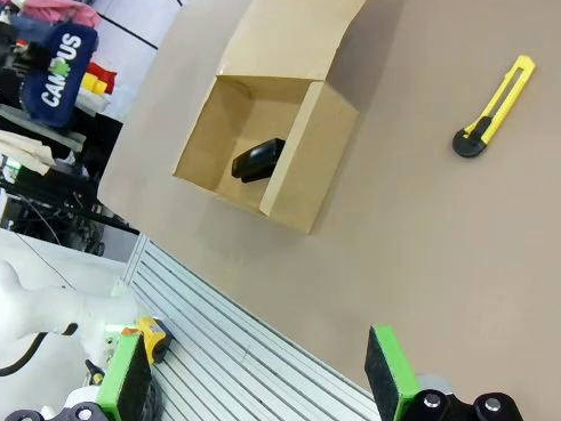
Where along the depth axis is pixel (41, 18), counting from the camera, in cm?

roughly 163.9 cm

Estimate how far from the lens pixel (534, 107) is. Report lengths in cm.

roughly 38.9 cm

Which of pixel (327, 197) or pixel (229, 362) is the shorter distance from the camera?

pixel (327, 197)

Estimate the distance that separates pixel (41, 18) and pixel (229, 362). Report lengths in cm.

roughly 185.8 cm

